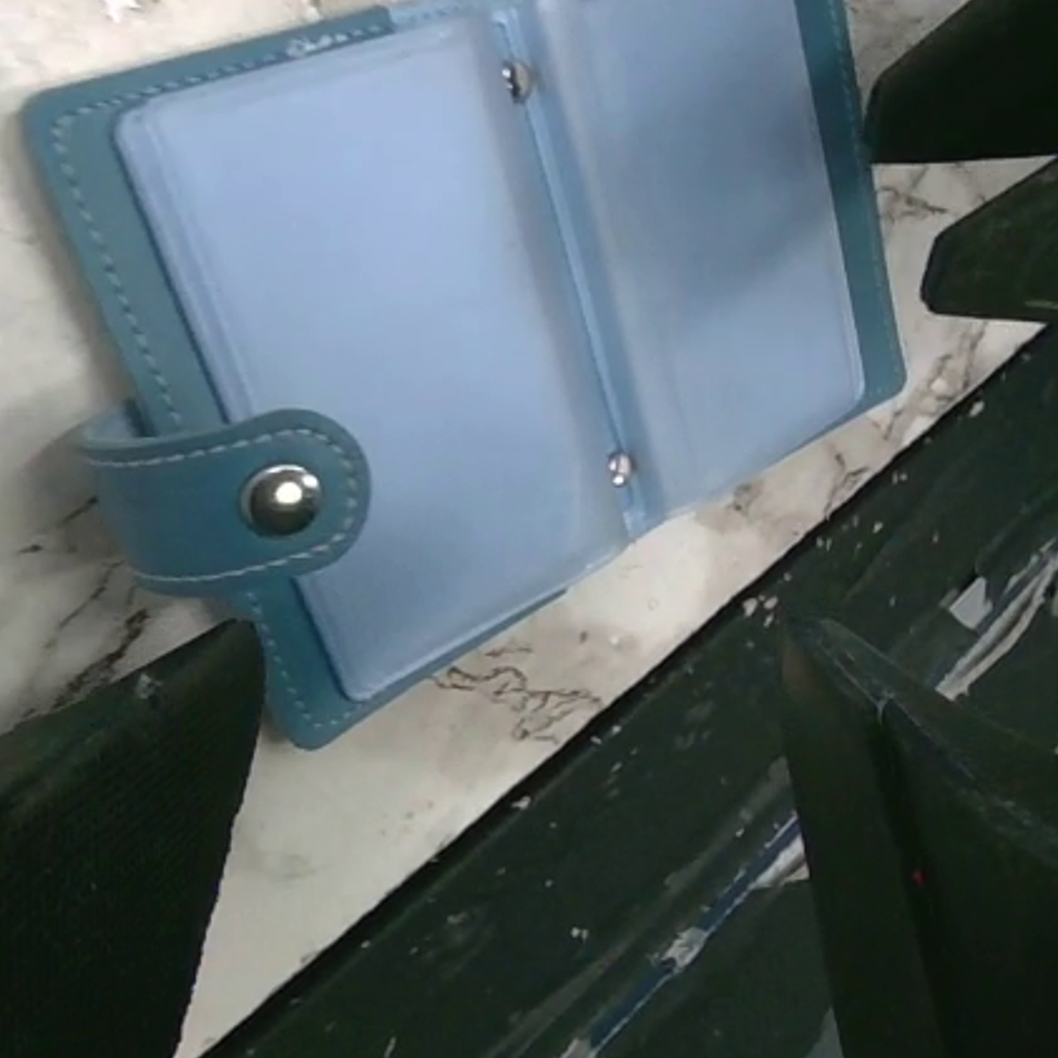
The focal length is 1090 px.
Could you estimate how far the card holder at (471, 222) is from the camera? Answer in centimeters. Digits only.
17.6
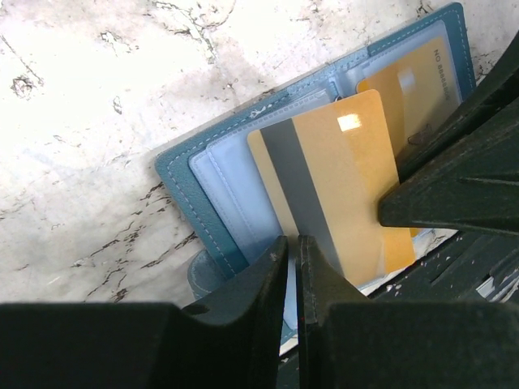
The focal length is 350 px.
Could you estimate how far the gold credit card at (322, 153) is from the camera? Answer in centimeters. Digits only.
14.0
